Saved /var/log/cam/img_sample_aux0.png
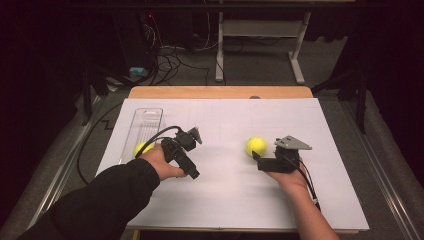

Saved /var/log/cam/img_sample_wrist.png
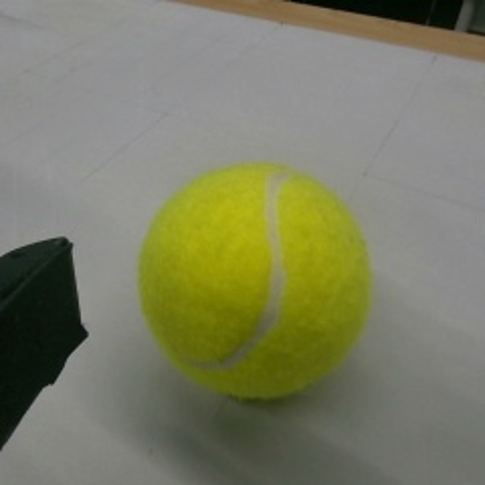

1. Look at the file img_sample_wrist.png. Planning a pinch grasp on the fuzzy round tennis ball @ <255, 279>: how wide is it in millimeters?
About 58 millimeters
